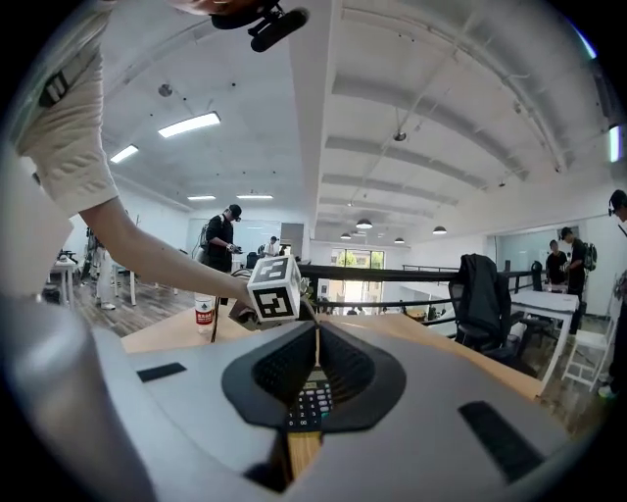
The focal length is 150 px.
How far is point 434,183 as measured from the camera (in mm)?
3941

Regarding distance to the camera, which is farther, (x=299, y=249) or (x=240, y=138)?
(x=299, y=249)

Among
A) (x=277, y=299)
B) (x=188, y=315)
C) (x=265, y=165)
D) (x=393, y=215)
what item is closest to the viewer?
(x=277, y=299)

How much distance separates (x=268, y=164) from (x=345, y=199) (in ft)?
10.49

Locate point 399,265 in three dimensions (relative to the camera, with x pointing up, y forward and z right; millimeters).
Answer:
(-797, 7094, 4313)

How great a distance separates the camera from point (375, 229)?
7.23 metres

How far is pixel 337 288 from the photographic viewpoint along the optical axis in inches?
292.99

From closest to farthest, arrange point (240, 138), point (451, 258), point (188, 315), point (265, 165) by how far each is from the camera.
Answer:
point (188, 315)
point (240, 138)
point (265, 165)
point (451, 258)

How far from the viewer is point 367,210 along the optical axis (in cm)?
644.5

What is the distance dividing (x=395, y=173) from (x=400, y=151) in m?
0.88

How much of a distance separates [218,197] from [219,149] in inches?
124.54

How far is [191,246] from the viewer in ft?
18.11

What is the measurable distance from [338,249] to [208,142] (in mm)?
6624

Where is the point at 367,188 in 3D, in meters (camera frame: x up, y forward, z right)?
(2.074, 4.675, 1.757)

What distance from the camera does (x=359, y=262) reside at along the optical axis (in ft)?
24.02

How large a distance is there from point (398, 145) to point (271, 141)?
305.4cm

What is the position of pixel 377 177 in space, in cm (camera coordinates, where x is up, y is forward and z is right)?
(232.3, 432.0, 198.9)

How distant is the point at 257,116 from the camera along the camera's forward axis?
2263mm

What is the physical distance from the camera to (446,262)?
16.707 ft

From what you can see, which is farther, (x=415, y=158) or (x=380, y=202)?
(x=380, y=202)

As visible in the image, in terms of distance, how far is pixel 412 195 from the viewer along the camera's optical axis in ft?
15.00

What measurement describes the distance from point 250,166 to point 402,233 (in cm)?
732.4

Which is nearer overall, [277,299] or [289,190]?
[277,299]
